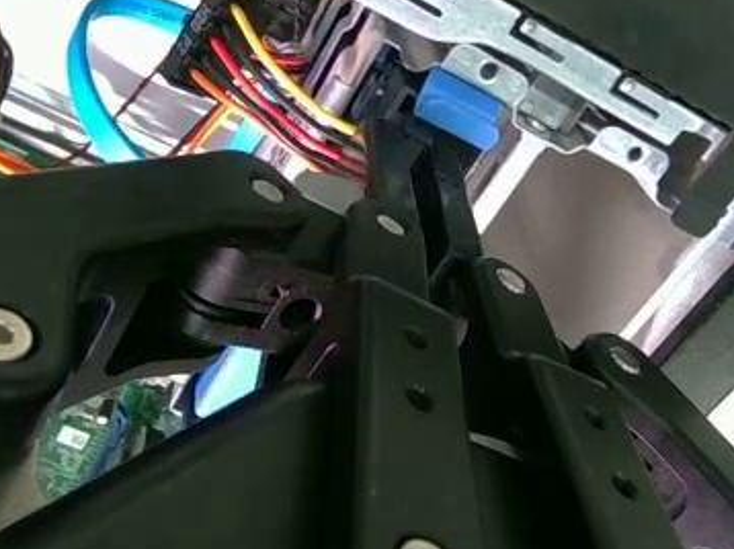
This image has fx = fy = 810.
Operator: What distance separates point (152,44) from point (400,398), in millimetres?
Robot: 257 mm.
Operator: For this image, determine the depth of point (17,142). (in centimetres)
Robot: 31.9 cm.
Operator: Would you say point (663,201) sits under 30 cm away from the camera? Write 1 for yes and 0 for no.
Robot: 1
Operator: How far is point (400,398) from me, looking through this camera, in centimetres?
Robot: 8.3 cm.
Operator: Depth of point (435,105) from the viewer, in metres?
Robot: 0.155 m.
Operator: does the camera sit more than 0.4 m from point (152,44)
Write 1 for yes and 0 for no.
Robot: 0
